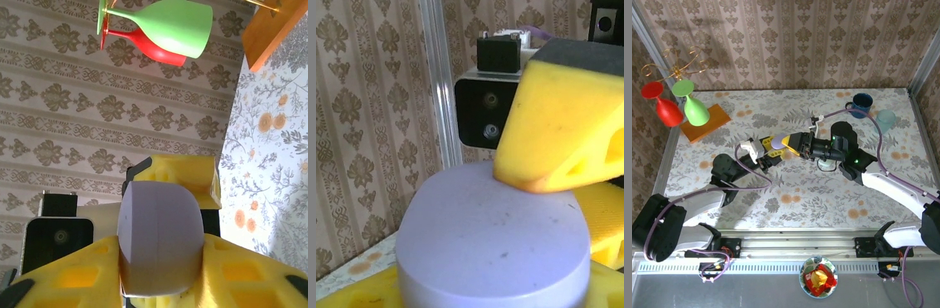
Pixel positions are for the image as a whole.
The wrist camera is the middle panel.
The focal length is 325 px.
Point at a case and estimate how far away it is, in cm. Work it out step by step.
Position in the image: (493, 242)
Edges: (397, 259), (590, 259)
Size in the image = 590 - 397 = 193 px
True size ~ 3.5 cm
Distance = focal length * true size / size in the image = 325 * 3.5 / 193 = 5.9 cm
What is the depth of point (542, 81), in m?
0.08
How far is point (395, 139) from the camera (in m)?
0.76
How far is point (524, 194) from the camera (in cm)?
7.7
